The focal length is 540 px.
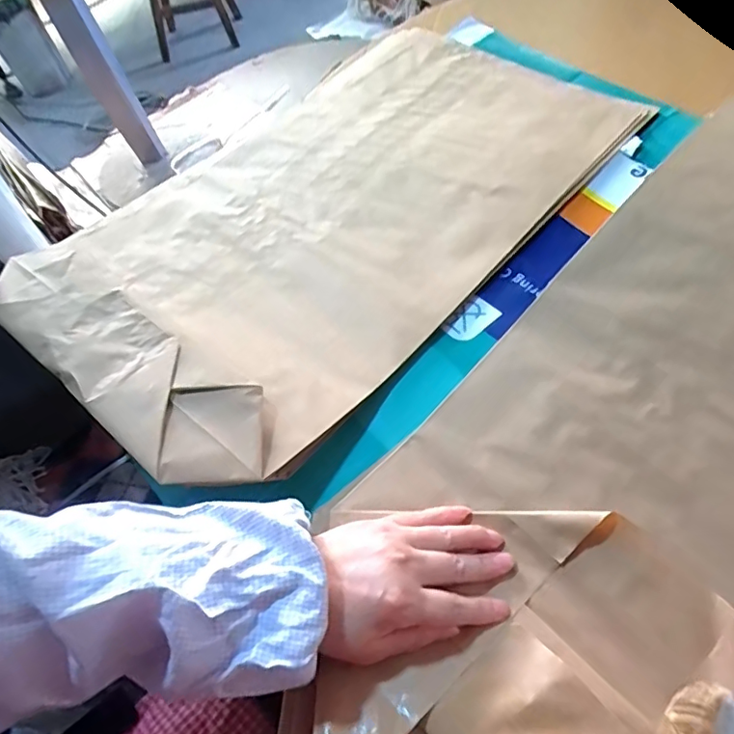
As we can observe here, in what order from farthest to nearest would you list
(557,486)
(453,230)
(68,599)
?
1. (453,230)
2. (557,486)
3. (68,599)

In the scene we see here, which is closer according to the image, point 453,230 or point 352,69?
point 453,230

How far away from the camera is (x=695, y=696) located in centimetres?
29.7

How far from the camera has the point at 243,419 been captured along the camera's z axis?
0.398 meters

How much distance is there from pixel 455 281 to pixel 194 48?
185.1 cm

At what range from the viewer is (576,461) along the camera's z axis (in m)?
0.366

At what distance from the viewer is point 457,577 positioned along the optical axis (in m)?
0.327

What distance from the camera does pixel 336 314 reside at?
0.484m

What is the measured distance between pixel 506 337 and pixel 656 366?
10.5 cm

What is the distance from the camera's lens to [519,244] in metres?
0.518

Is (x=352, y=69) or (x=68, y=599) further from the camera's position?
(x=352, y=69)

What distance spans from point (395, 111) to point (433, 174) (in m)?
0.123

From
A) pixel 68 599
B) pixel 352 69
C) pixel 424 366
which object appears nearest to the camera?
pixel 68 599

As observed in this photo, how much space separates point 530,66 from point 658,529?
59.5 cm

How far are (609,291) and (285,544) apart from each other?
29.0 centimetres

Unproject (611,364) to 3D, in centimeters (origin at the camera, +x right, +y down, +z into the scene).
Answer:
(17.5, -0.2, 38.3)

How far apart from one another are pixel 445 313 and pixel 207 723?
15.34 inches

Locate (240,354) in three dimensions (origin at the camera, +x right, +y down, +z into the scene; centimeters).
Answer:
(-10.7, -1.0, 45.5)

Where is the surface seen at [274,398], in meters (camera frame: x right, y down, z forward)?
(-0.073, 0.025, 0.423)

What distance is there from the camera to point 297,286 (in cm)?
50.8

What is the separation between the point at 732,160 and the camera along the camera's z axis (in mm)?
405

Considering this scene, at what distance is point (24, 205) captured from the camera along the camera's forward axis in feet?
4.265
